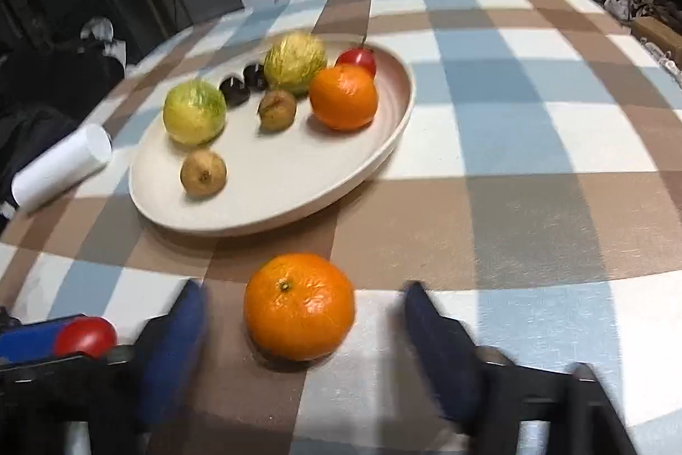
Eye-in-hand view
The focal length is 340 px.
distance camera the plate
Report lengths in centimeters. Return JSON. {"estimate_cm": 19.8}
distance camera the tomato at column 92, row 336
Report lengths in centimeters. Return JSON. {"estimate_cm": 11.4}
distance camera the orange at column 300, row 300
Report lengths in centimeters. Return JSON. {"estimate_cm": 11.1}
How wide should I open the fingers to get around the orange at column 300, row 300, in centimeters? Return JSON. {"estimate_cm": 3.9}
